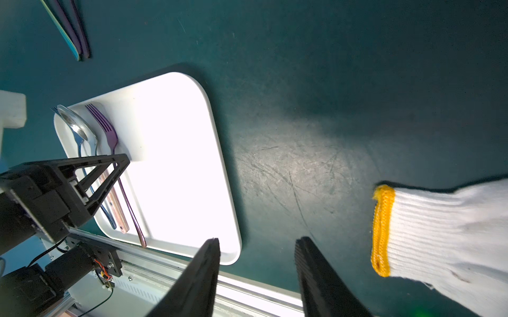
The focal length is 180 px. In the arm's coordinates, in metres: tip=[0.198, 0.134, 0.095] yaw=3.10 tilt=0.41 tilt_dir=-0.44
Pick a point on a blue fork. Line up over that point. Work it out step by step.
Blue fork: at (78, 139)
Where the gripper would land: (292, 183)
Error right in the image ≈ -0.347 m
Error up in the image ≈ 0.011 m
Image right, in the arm's axes = (cos(yaw), sin(yaw)) = (cos(3.10), sin(3.10)) = (-0.999, 0.042)
Image up, in the arm's axes = (-sin(yaw), cos(yaw)) = (-0.042, -0.999)
Move = error right × image right + error up × image up = -0.347 × (-0.999, 0.042) + 0.011 × (-0.042, -0.999) = (0.346, -0.026) m
New position = tip + move = (0.198, 0.134) + (0.346, -0.026) = (0.544, 0.108) m
Length of the move = √(0.346² + (-0.026)²) = 0.347 m
Already lined up (within 0.02 m)? 0.347 ≥ 0.02, so no
